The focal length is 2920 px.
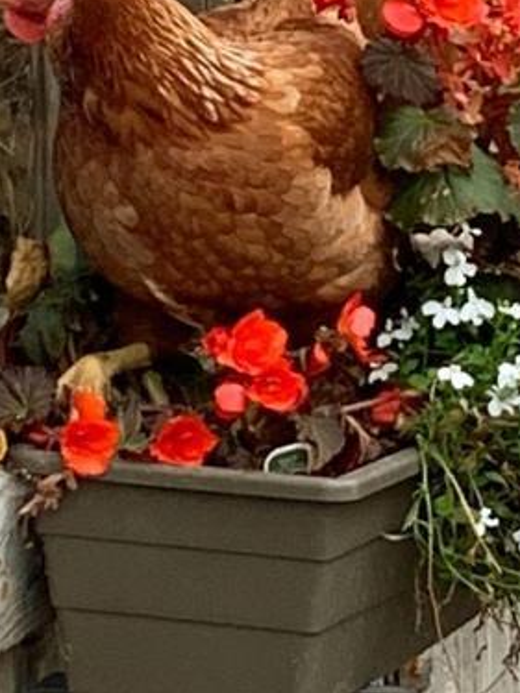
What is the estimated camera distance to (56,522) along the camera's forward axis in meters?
2.90

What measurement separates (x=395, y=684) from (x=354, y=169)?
105 centimetres

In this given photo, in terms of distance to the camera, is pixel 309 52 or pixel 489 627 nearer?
pixel 309 52

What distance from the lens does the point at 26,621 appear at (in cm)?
301

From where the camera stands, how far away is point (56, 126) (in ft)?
9.93

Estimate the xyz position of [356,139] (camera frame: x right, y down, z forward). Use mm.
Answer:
(96, -207, 2921)

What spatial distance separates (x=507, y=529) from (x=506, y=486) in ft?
0.15

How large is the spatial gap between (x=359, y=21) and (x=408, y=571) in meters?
0.61

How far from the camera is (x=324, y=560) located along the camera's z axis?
283 centimetres

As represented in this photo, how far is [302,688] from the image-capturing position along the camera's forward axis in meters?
2.89

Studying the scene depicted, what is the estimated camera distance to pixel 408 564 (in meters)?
3.00

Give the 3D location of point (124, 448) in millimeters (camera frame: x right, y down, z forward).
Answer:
(-132, 100, 2886)

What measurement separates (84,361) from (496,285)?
462mm

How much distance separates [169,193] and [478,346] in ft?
1.34

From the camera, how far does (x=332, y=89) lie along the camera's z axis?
9.53 feet

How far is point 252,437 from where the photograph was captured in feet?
9.48

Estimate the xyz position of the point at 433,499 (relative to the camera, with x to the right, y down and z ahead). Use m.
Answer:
(0.17, 0.15, 2.93)

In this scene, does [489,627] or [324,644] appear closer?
[324,644]

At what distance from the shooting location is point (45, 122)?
316 cm

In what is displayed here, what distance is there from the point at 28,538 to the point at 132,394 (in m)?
0.18
